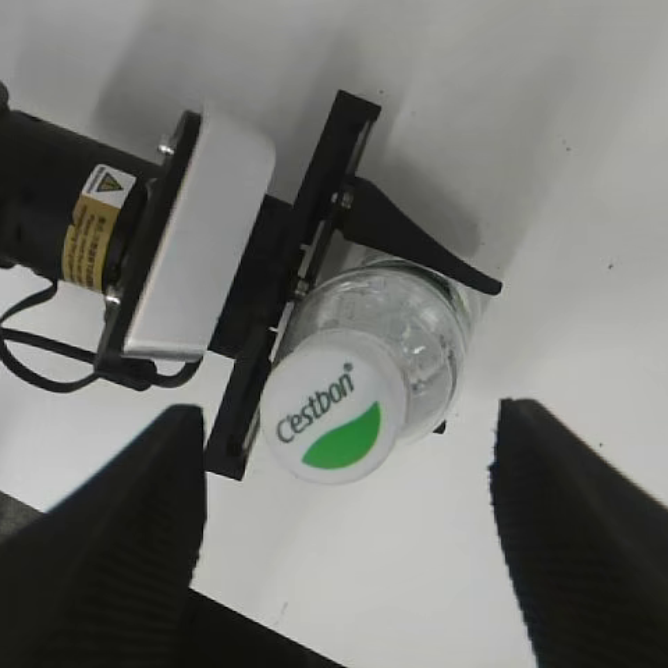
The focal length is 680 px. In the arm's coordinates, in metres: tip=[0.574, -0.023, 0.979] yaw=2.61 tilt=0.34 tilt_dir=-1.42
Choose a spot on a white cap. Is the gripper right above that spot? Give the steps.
White cap: pixel (334, 400)
Where the gripper would land: (373, 412)
Error right in the image ≈ -0.008 m
Error up in the image ≈ 0.002 m
Image right, in the arm's axes = (cos(yaw), sin(yaw)) = (cos(2.61), sin(2.61)) = (-0.862, 0.507)
Image up, in the arm's axes = (-sin(yaw), cos(yaw)) = (-0.507, -0.862)
Move = error right × image right + error up × image up = -0.008 × (-0.862, 0.507) + 0.002 × (-0.507, -0.862) = (0.006, -0.006) m
Goal = tip + move = (0.574, -0.023) + (0.006, -0.006) = (0.580, -0.029) m
Length of the move = √(0.006² + (-0.006)²) = 0.008 m
Lined up (within 0.02 m)? 0.008 < 0.02, so yes
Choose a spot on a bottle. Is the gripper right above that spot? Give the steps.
Bottle: pixel (372, 354)
Where the gripper would land: (373, 412)
Error right in the image ≈ -0.001 m
Error up in the image ≈ 0.011 m
Image right, in the arm's axes = (cos(yaw), sin(yaw)) = (cos(2.61), sin(2.61)) = (-0.862, 0.507)
Image up, in the arm's axes = (-sin(yaw), cos(yaw)) = (-0.507, -0.862)
Move = error right × image right + error up × image up = -0.001 × (-0.862, 0.507) + 0.011 × (-0.507, -0.862) = (-0.005, -0.010) m
Goal = tip + move = (0.574, -0.023) + (-0.005, -0.010) = (0.569, -0.033) m
Length of the move = √((-0.005)² + (-0.010)²) = 0.011 m
Lined up (within 0.02 m)? 0.011 < 0.02, so yes
